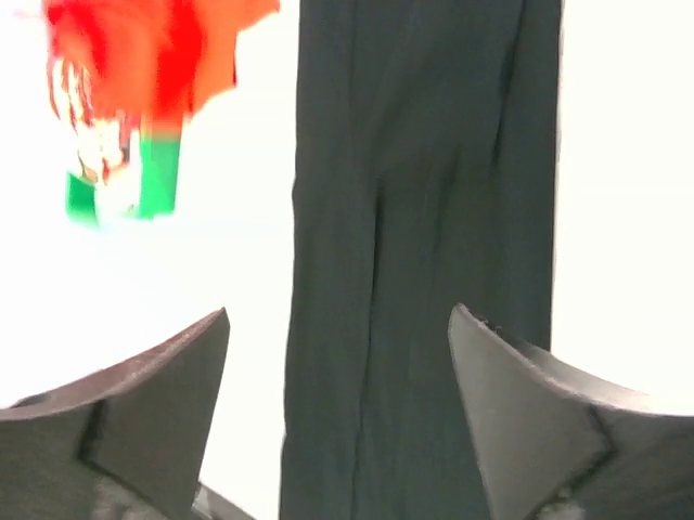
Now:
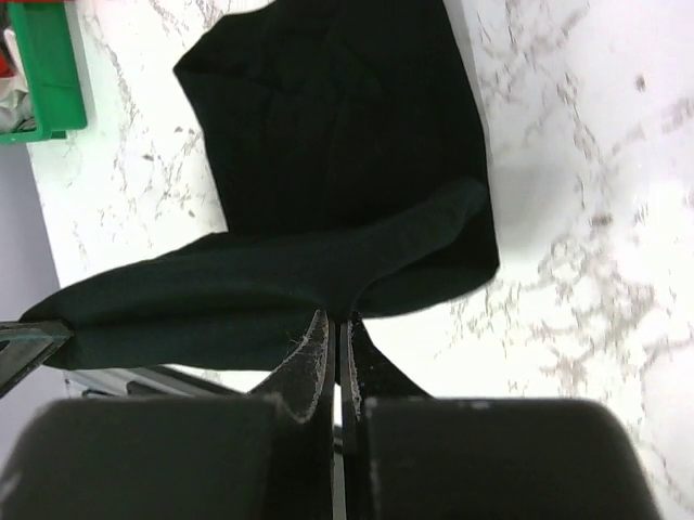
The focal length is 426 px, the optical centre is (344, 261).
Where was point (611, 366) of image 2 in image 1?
out of view
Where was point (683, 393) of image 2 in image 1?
out of view
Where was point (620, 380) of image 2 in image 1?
out of view
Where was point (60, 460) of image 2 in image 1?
on the gripper
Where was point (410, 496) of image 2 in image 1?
on the gripper
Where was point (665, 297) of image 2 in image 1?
out of view
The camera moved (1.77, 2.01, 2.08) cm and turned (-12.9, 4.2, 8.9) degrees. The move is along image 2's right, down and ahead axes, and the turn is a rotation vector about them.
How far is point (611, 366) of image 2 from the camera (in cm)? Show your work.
Match in image 1: out of view, so can't triangulate
Depth ~ 29.5 cm
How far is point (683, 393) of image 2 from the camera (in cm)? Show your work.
Match in image 1: out of view, so can't triangulate
Depth ~ 27.7 cm
